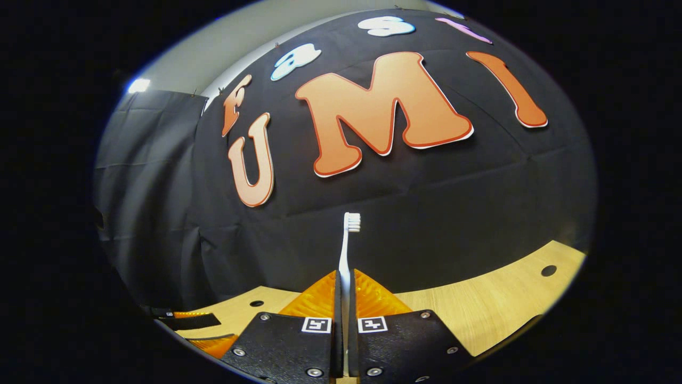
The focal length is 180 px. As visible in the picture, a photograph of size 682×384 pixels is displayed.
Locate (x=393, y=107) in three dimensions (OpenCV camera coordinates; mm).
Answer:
(101, -201, 288)

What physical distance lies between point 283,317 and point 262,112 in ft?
1.928

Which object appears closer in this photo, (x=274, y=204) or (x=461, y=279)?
(x=461, y=279)

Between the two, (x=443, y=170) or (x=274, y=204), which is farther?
(x=274, y=204)

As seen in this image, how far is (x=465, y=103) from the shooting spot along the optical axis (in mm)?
225

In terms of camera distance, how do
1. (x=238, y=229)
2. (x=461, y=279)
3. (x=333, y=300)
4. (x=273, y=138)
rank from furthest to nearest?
(x=238, y=229)
(x=273, y=138)
(x=461, y=279)
(x=333, y=300)

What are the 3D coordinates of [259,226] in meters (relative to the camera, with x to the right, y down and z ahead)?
(-0.276, 0.114, 0.508)

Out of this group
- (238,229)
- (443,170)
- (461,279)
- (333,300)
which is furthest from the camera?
(238,229)

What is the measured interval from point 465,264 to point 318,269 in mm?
395

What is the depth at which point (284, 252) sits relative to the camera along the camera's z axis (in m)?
0.483

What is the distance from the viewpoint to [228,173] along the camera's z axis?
0.549m

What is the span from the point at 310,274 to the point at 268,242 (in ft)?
0.590

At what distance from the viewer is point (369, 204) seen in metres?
0.357

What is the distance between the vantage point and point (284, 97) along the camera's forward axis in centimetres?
40.4

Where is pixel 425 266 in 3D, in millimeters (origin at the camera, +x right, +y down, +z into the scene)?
(196, 188, 338)

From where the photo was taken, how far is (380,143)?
0.317 metres

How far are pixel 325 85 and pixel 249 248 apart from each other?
0.660 m

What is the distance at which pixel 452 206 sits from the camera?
0.291 metres

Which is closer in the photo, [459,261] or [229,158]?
[459,261]

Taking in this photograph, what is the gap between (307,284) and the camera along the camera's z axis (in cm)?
47.8

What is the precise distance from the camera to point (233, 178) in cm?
54.0

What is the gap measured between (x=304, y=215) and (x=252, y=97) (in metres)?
0.541

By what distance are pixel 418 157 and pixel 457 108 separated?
0.151m
